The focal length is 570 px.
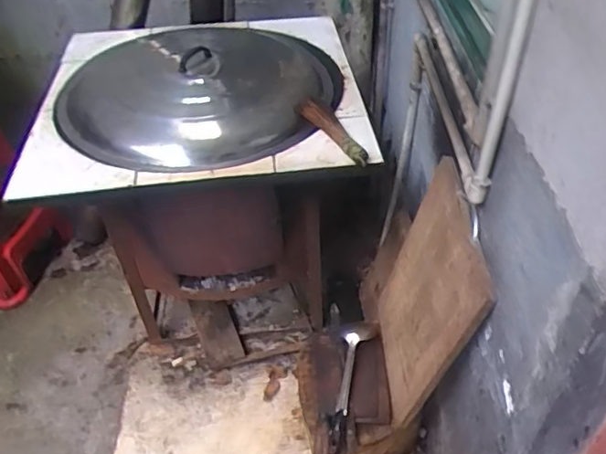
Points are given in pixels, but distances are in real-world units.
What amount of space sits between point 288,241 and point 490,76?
0.624 m

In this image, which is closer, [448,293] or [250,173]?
[448,293]

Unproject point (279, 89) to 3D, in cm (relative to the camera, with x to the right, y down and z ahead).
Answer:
(-5.1, -30.0, 124.9)

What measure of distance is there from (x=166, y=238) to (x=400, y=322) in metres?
0.527

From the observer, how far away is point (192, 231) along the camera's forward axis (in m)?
1.214

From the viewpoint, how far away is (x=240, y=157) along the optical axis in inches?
44.43

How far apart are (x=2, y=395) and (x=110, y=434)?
340 millimetres

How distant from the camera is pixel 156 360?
5.108 feet

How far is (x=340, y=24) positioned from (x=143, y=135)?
0.737m

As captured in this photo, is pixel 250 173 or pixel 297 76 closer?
pixel 250 173

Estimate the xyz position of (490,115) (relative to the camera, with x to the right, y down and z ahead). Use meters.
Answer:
(0.257, -0.153, 0.769)

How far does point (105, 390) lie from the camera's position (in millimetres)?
1530

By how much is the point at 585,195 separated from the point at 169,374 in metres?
1.240

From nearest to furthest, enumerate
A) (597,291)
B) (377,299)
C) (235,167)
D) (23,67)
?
1. (597,291)
2. (235,167)
3. (377,299)
4. (23,67)

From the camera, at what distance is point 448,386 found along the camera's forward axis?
3.622 ft

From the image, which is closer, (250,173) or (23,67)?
(250,173)

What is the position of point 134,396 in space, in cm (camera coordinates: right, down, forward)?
(-44.0, 44.6, 149.2)

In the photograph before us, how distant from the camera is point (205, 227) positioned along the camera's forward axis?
1.207 m

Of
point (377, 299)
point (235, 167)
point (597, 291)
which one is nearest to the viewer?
point (597, 291)

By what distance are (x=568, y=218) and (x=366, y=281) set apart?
91.7 centimetres

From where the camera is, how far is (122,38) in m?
1.452

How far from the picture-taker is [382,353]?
1232 mm

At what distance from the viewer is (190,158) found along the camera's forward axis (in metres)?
1.160
